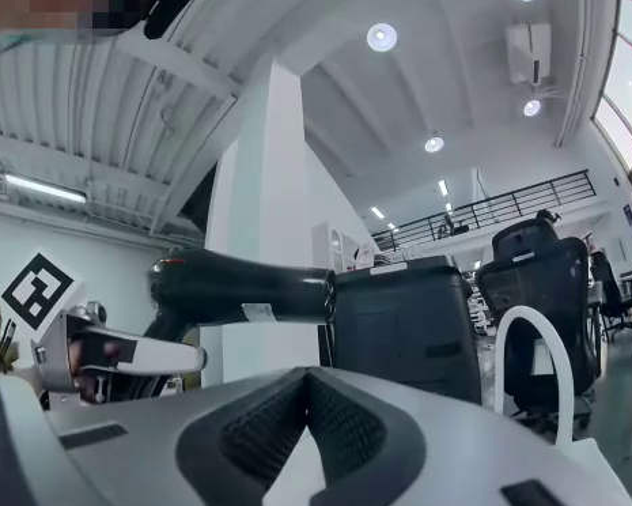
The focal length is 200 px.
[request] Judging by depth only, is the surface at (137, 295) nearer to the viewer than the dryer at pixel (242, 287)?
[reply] nope
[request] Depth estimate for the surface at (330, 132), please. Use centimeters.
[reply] 464 centimeters.
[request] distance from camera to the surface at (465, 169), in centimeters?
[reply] Looks like 473 centimeters.
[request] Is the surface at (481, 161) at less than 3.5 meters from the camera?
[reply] nope
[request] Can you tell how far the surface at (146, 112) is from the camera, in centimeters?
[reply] Estimated at 131 centimeters.
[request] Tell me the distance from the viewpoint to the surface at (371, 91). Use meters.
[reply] 3.71 meters.
